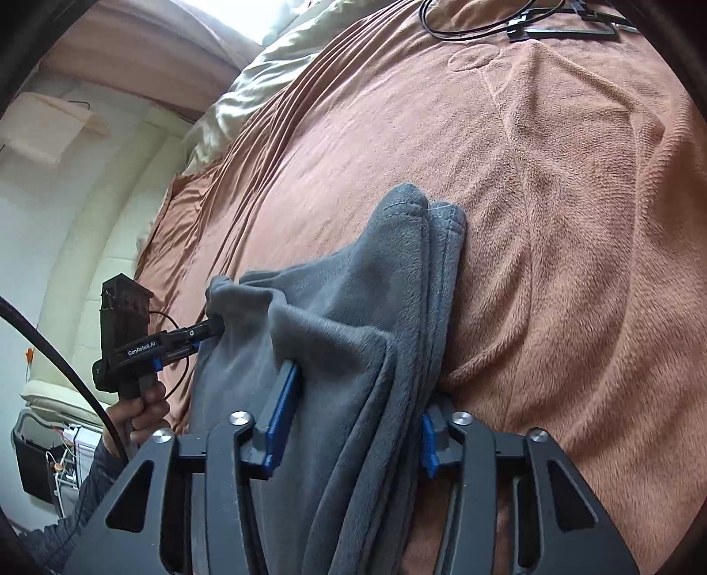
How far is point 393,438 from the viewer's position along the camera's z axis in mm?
81

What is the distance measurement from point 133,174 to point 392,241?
1707 mm

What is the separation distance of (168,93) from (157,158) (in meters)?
0.401

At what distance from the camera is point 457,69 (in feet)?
0.421

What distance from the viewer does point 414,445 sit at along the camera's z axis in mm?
87

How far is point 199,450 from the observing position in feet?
0.224

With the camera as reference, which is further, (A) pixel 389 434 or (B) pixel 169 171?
(B) pixel 169 171

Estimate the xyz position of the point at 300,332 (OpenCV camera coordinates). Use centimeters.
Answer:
(-2.1, 1.4, 11.0)

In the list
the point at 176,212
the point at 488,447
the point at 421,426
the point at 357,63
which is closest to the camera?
the point at 488,447

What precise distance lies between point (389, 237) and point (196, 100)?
1.670m

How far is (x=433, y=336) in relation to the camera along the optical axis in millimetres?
91

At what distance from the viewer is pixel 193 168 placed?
84.3 centimetres

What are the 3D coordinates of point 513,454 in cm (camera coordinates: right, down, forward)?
(4.7, 4.6, 6.3)

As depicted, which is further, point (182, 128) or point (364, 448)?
point (182, 128)

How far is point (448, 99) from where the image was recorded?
0.432 feet

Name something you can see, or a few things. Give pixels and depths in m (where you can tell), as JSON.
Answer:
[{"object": "pale green duvet", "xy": [248, 92], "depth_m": 0.604}, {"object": "brown blanket", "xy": [552, 220]}]

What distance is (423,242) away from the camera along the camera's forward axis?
9.8 cm

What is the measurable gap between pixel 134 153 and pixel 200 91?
1.743 ft
